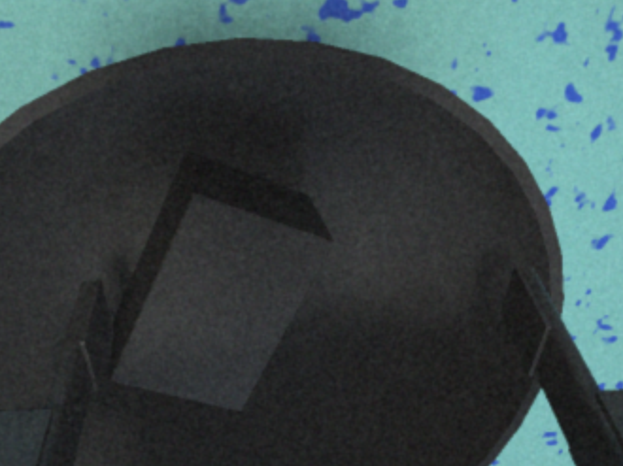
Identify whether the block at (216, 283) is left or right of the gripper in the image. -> Left.
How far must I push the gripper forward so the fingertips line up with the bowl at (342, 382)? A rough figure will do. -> 2 centimeters.
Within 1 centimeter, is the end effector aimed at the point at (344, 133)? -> No.
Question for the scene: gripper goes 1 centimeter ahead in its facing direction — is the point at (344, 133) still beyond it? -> Yes.
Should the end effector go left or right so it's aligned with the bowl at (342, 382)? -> Right.
